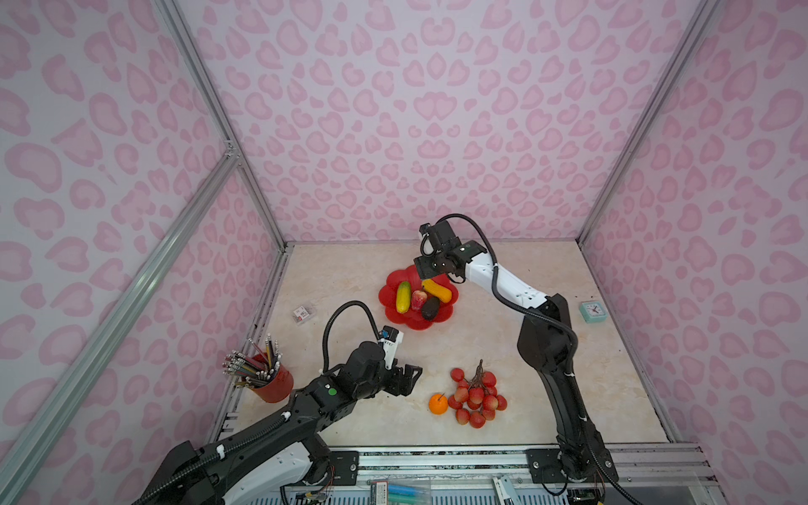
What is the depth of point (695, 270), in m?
0.792
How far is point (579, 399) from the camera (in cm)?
63.1
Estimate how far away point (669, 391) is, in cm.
87.0
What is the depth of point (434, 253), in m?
0.856
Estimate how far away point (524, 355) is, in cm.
63.6
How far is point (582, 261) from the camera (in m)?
1.181
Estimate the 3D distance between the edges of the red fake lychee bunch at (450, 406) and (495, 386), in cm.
13.2
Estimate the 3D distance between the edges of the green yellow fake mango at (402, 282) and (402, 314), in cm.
10.6
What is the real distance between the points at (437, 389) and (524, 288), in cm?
41.6
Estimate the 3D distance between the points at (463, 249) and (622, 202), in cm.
68.6
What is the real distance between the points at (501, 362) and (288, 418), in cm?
61.7
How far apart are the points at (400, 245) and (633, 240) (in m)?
0.790
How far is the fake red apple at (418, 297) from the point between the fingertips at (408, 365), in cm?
26.1
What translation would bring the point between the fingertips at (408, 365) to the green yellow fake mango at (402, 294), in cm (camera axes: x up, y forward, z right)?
16.5, 21.1, -2.3
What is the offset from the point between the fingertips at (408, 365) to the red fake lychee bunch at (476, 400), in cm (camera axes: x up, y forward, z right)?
-8.4, -1.1, 17.0
